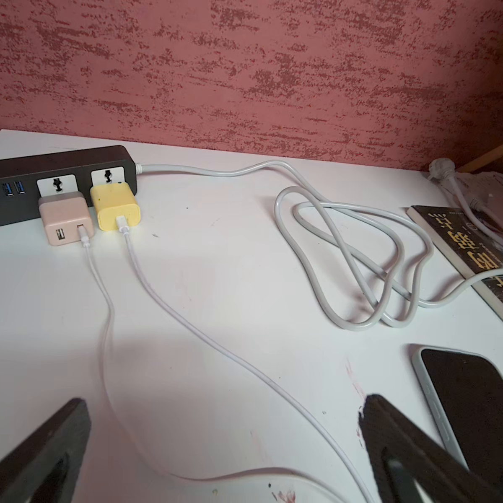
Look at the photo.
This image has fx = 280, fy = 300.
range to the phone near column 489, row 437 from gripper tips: 234 mm
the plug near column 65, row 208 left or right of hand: left
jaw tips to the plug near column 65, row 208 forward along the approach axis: 196 mm
